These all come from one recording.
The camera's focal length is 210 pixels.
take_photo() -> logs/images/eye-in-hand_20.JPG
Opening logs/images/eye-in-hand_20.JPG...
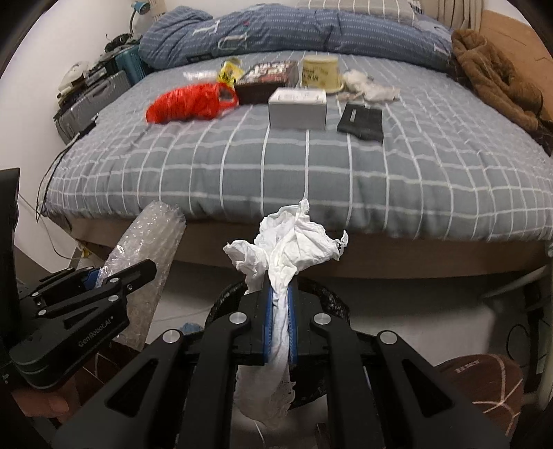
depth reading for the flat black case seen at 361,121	25.1 cm
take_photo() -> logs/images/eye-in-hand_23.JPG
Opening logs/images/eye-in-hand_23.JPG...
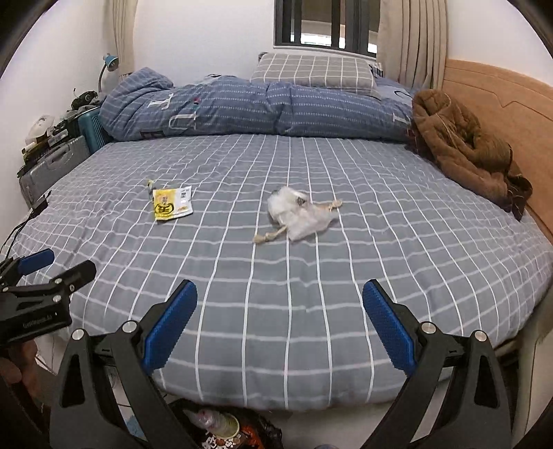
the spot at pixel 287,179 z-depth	48.3 cm
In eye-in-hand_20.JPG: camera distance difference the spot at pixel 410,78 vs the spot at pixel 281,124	20.4 cm
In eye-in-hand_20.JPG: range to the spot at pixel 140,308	13.5 cm
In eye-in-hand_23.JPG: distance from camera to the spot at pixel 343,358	18.7 cm
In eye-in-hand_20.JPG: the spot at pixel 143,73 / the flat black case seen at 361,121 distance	131.8 cm
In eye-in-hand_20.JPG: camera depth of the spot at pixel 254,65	35.5 cm
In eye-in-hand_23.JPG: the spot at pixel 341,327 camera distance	21.0 cm
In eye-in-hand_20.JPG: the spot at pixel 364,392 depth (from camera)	4.0 cm
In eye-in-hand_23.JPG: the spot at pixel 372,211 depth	38.5 cm
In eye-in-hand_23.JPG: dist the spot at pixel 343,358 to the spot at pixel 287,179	39.0 cm
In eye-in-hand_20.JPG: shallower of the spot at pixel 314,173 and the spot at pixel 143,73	The spot at pixel 314,173
